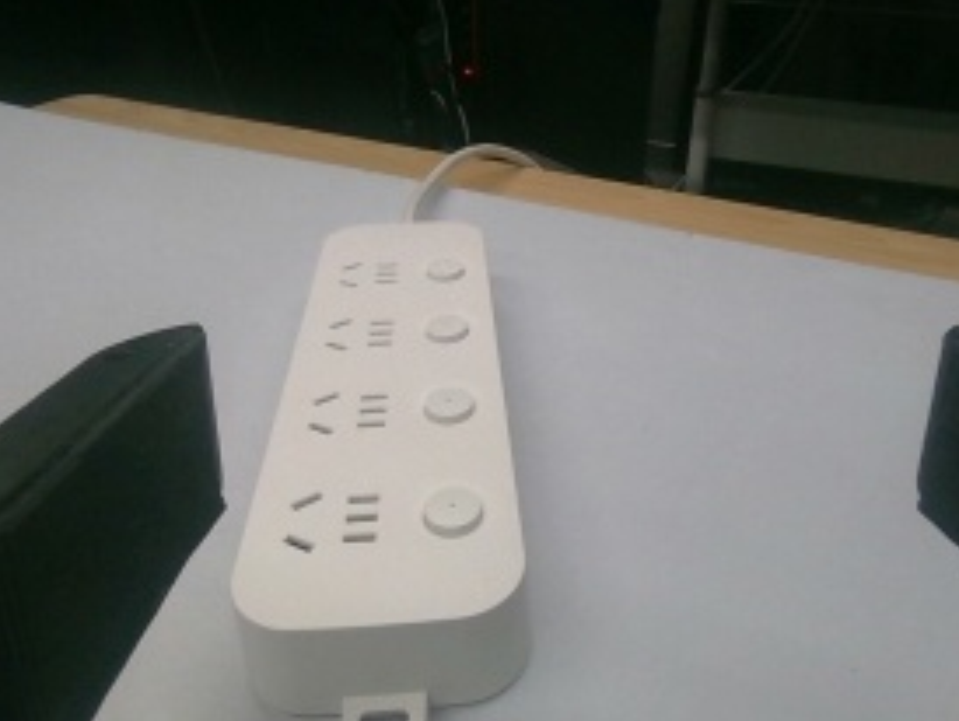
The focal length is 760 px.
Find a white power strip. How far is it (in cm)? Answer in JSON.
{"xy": [376, 579], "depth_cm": 16.9}
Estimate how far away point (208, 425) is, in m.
0.090
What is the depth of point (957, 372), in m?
0.088
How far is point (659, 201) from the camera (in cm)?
48.3
